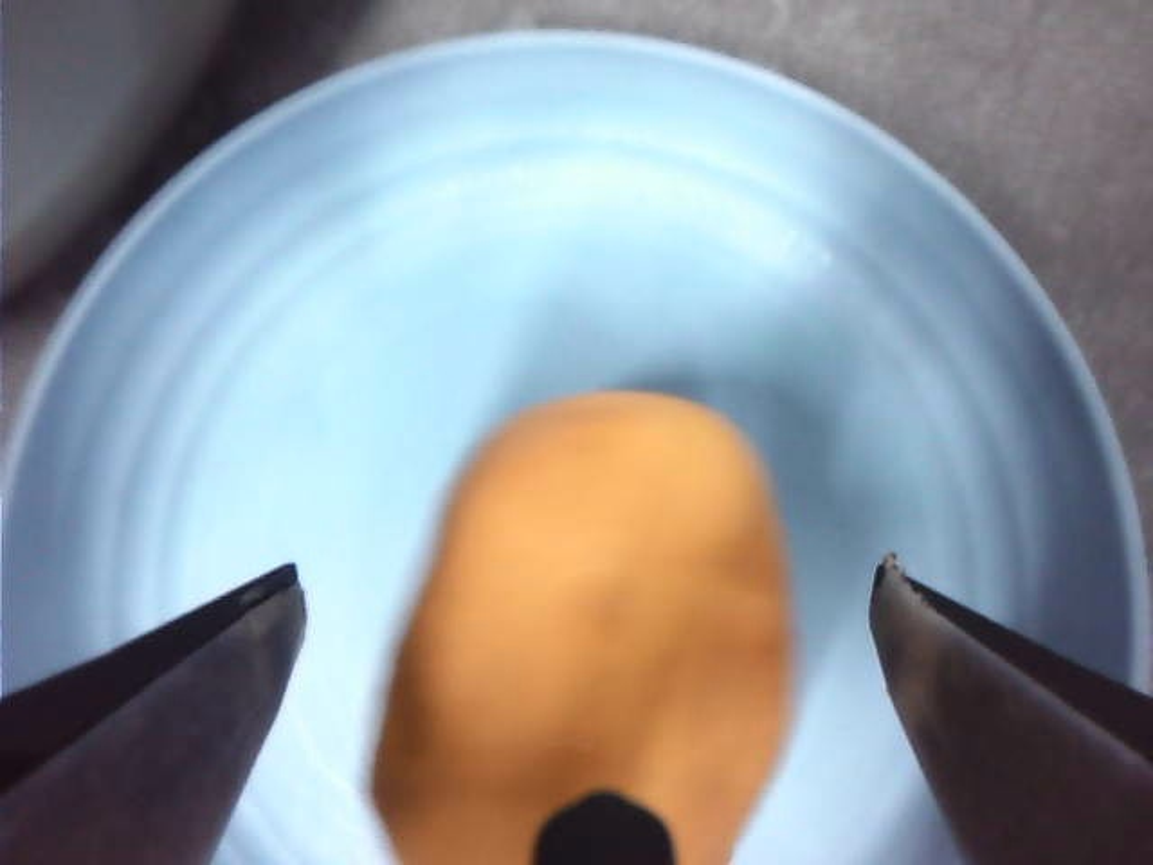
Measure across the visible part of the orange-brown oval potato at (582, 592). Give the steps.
Actual size ≈ 5.6 cm
Endpoints: (582, 397), (582, 793)
Apparent size = 793 − 397 = 396 px
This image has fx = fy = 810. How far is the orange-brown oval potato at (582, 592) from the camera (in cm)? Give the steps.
Depth = focal length × actual size / apparent size = 810 × 5.6 / 396 = 11.5 cm
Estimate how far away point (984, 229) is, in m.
0.14
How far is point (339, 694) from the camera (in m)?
0.16
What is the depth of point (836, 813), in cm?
15.3
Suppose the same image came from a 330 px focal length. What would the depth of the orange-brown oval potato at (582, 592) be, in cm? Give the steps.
Depth = focal length × actual size / apparent size = 330 × 5.6 / 396 = 4.7 cm
